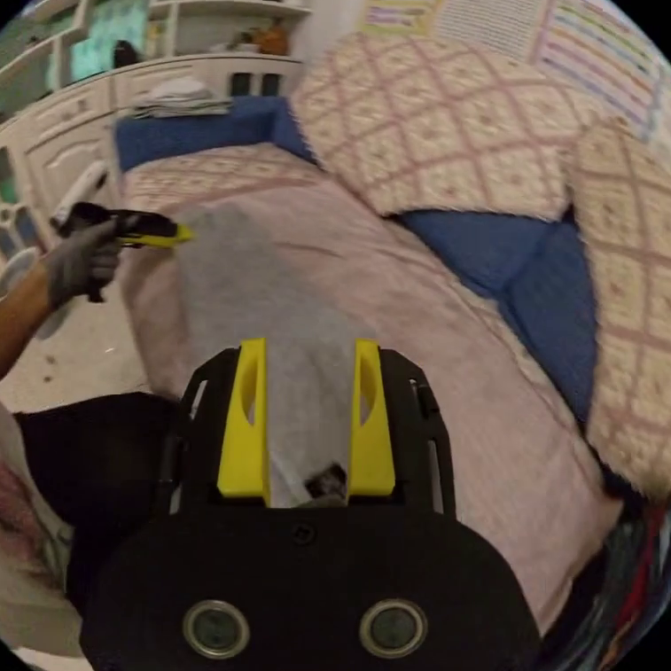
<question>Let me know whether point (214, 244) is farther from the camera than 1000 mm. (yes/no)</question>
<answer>no</answer>
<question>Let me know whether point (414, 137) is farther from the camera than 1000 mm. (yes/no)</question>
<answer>no</answer>
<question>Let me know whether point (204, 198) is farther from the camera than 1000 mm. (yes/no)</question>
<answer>no</answer>
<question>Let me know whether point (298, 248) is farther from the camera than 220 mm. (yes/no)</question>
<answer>yes</answer>
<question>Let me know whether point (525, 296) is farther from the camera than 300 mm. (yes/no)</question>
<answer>yes</answer>
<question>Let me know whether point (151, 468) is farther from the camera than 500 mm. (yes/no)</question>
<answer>no</answer>
